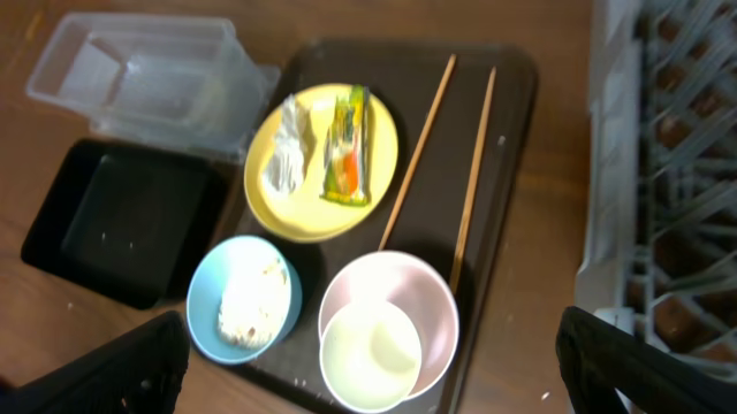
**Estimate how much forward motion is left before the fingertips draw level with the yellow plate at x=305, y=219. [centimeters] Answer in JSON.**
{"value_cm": 29.7}

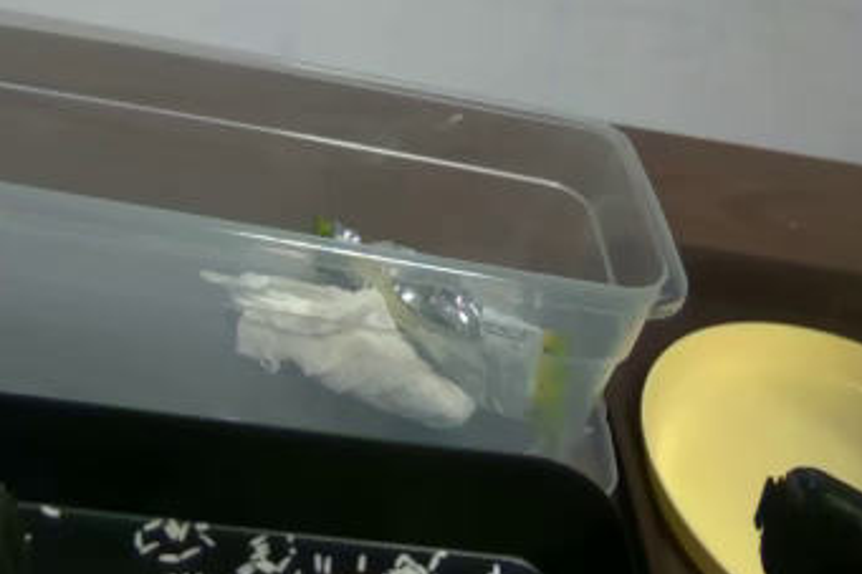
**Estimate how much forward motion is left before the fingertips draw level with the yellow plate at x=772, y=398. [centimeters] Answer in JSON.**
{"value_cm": 22.6}

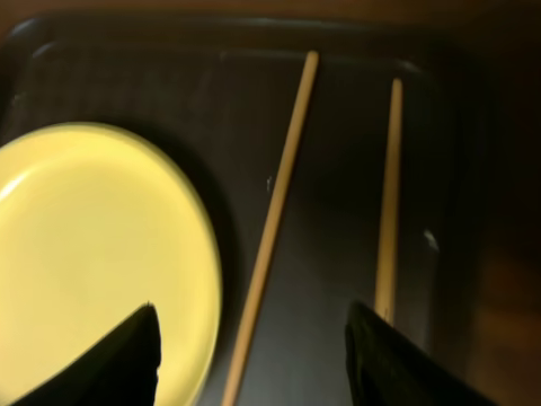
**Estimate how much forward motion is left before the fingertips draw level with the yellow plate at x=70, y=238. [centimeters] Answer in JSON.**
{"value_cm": 11.0}

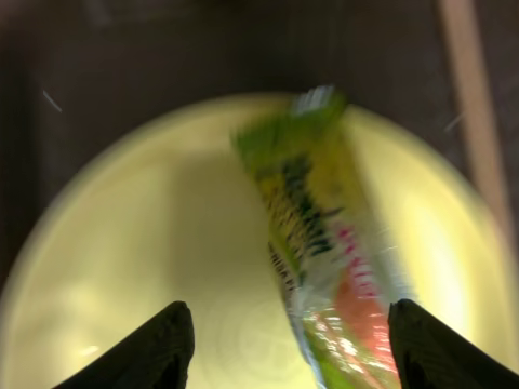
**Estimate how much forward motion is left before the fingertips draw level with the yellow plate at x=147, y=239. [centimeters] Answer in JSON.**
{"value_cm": 3.8}

